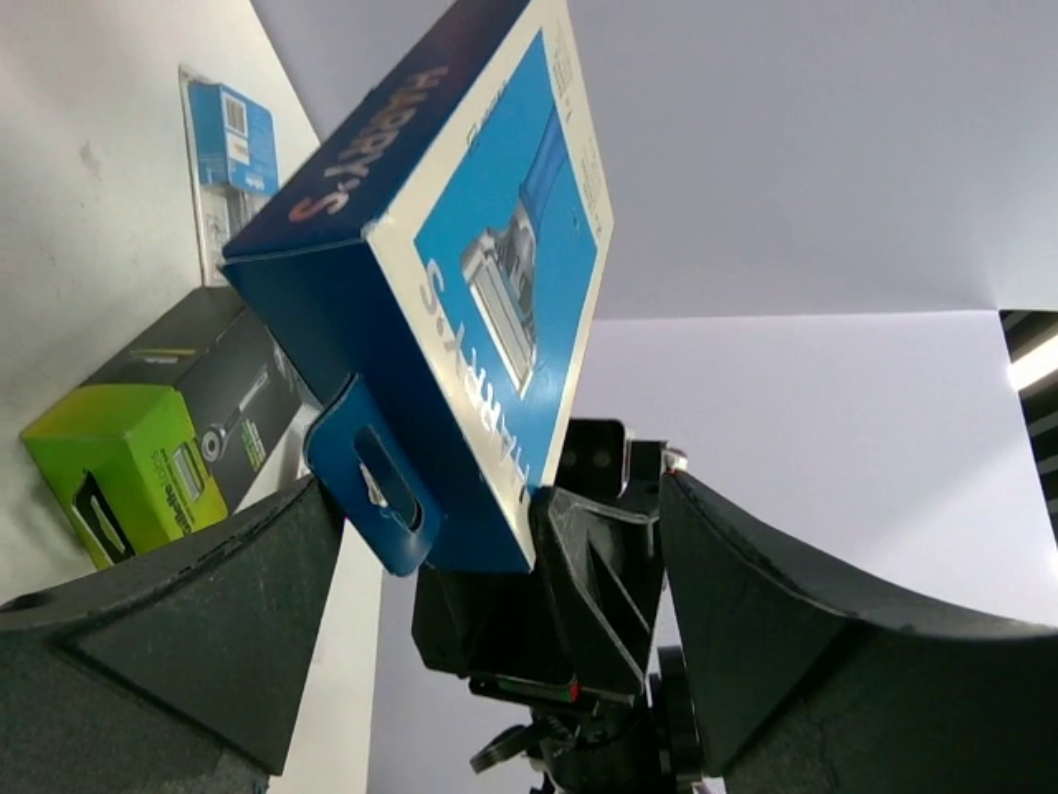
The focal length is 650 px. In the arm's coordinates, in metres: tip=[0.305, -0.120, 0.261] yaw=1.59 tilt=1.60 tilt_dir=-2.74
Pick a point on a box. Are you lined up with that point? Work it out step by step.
Box: at (420, 268)
Spot straight below the gripper: (455, 481)
Offset right in the picture ≈ -0.050 m
Offset up in the picture ≈ 0.004 m
Picture right, in the arm's axes = (cos(yaw), sin(yaw)) = (cos(1.59), sin(1.59)) = (-0.019, 1.000)
Picture up, in the arm's axes = (-sin(yaw), cos(yaw)) = (-1.000, -0.019)
Move = offset right × picture right + offset up × picture up = -0.050 × (-0.019, 1.000) + 0.004 × (-1.000, -0.019) = (-0.003, -0.050) m
Goal = tip + move = (0.305, -0.120) + (-0.003, -0.050) = (0.302, -0.170) m
Distance to move = √((-0.003)² + (-0.050)²) = 0.050 m
Lined up (within 0.02 m)? 0.050 ≥ 0.02, so no
